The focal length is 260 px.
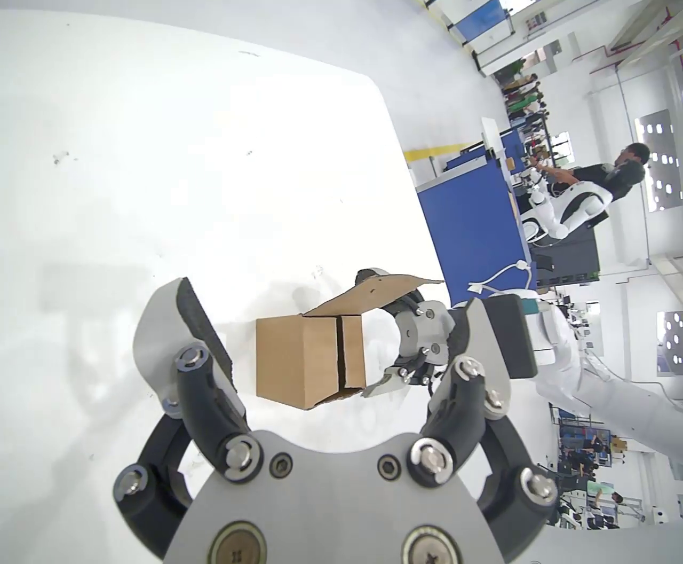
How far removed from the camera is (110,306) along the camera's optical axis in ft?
0.621

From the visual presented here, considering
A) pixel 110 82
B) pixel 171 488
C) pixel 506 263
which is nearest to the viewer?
pixel 171 488

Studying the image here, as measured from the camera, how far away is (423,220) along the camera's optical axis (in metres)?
0.620

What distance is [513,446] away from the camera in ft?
0.239

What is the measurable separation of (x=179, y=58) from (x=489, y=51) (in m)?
7.141

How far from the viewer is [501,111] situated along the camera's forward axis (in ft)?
17.773

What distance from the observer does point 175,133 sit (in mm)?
241

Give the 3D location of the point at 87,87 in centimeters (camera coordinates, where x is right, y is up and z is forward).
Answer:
(-20.5, 16.8, 19.0)

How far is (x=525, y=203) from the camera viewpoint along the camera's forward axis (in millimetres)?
2052

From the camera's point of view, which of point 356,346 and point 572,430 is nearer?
point 356,346

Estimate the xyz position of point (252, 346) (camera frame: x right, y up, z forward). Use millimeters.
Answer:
(-85, -61, 269)

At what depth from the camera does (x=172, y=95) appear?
242 millimetres

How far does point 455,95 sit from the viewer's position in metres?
3.750

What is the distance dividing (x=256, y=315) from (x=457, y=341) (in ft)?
0.720

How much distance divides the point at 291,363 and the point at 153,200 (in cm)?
19.0

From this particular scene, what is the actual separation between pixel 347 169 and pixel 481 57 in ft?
22.804

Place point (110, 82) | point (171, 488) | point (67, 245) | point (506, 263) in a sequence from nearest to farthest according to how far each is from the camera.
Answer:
point (171, 488) → point (67, 245) → point (110, 82) → point (506, 263)

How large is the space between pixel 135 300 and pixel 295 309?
0.532 feet

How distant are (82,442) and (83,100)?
0.266m

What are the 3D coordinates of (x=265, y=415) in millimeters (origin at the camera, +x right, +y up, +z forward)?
(-71, -135, 268)

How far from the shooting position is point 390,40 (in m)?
2.434

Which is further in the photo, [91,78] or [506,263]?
[506,263]

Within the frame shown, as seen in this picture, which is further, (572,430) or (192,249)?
(572,430)
